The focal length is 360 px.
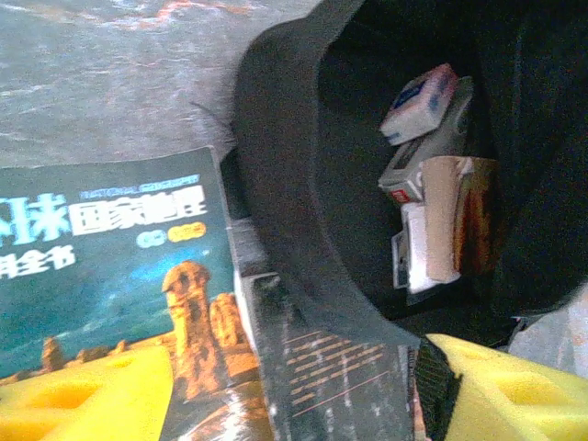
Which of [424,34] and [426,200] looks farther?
[424,34]

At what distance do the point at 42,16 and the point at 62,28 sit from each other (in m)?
0.011

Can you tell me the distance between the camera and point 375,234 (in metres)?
0.331

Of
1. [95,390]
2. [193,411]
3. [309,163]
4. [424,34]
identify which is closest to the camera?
[95,390]

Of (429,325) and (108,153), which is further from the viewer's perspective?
(429,325)

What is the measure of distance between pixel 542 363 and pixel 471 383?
57.4 cm

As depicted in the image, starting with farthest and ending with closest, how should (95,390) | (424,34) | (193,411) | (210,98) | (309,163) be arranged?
(424,34) → (210,98) → (193,411) → (309,163) → (95,390)

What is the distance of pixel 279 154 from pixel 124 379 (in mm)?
149

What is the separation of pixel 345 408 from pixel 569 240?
20.3cm

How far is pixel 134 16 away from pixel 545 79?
31.6 centimetres

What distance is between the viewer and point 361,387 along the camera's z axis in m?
0.302

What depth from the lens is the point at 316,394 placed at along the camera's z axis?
0.277 meters

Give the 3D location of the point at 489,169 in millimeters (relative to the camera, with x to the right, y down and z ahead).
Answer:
(175, -45, 314)

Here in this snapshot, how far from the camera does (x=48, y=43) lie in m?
0.222

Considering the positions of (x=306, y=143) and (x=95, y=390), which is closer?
(x=95, y=390)

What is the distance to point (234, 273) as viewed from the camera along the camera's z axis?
23.7 centimetres

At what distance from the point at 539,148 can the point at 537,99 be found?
0.039m

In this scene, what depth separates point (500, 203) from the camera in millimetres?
319

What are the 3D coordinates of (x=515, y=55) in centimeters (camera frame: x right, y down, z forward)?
(18.9, -13.8, 29.8)

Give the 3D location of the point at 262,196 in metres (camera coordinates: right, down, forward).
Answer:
(-0.017, -0.016, 0.226)

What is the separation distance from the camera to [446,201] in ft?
1.021

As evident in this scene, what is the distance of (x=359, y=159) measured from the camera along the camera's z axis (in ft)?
1.100

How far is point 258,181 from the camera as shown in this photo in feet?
0.744
